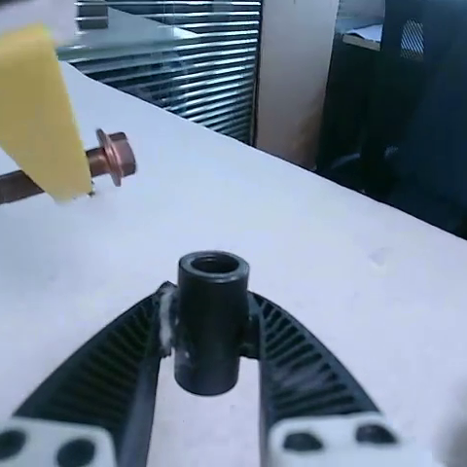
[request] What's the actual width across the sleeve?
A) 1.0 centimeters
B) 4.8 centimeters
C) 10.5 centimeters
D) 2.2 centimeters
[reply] D
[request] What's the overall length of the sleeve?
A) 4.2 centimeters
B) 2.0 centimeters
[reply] A
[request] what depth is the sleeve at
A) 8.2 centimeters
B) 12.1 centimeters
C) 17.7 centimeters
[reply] B
